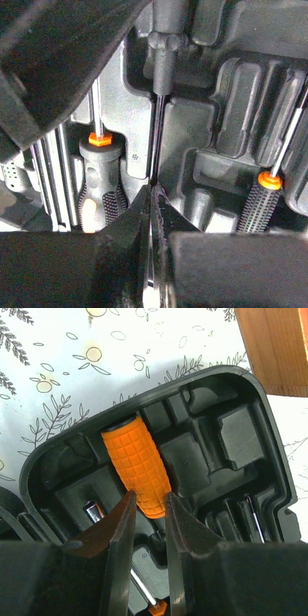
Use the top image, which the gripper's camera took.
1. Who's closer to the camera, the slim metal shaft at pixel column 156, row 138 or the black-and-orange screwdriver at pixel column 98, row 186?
The slim metal shaft
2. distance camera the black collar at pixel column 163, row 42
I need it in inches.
3.8 in
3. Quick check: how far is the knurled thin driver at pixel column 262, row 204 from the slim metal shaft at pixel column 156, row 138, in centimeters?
5.8 cm
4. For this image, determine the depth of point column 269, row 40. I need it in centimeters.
9.7 cm
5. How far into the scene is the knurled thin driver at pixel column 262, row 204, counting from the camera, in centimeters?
11.6 cm
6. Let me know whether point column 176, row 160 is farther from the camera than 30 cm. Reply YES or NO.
NO
